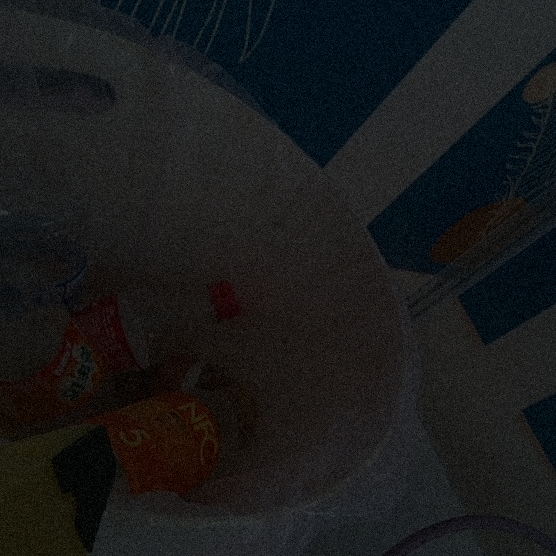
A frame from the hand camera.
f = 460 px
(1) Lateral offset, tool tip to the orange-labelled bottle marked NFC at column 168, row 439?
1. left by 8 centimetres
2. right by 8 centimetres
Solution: 1. left by 8 centimetres
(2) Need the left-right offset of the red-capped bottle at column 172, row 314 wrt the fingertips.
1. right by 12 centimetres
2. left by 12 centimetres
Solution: 2. left by 12 centimetres
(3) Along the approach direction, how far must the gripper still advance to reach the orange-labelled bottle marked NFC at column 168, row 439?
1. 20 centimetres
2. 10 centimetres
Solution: 2. 10 centimetres
